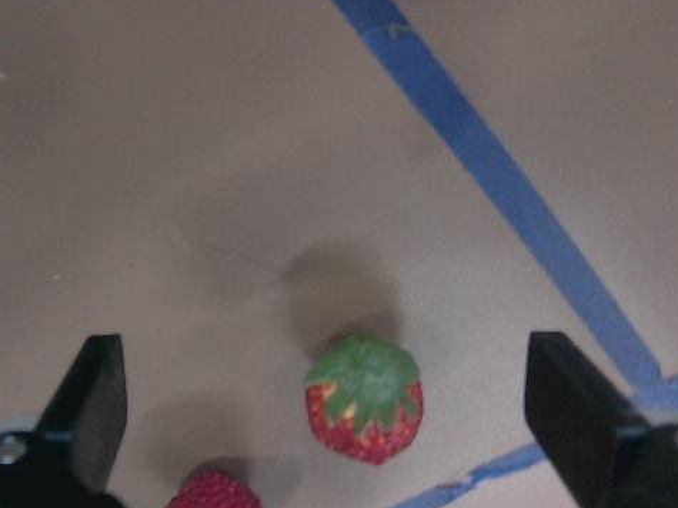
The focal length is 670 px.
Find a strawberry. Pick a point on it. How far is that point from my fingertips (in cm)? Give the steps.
Where the fingertips would meet: pixel (321, 351), depth ~ 15.9 cm
Strawberry: pixel (366, 401), depth ~ 16.9 cm
Forward = object depth - fingertip depth = 16.9 - 15.9 = 1.0 cm
Right of the fingertips ~ 1.2 cm
Down from the fingertips ~ 1.5 cm
Total distance = sqrt(forward**2 + right**2 + down**2) = sqrt(1.0**2 + 1.2**2 + 1.5**2) = 2.2 cm
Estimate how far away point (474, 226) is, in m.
0.166
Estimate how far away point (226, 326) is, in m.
0.184
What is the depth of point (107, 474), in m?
0.132
